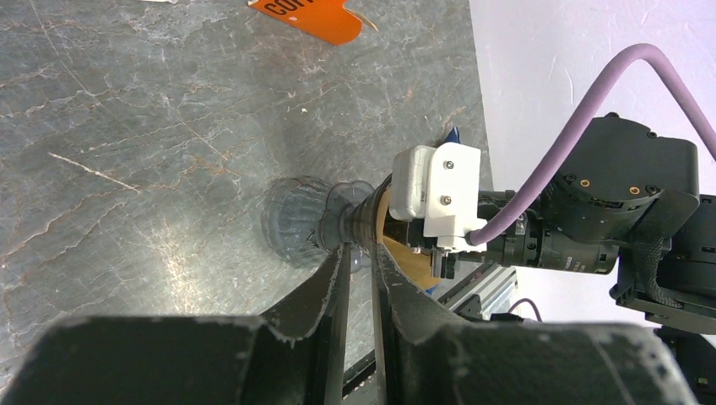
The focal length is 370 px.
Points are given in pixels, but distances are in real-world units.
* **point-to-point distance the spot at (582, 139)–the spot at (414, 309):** 173 mm
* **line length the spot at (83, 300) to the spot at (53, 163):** 112 mm
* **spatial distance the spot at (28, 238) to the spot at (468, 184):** 318 mm
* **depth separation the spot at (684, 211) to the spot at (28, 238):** 85 mm
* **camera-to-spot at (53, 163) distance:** 281 mm
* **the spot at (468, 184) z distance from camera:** 204 mm
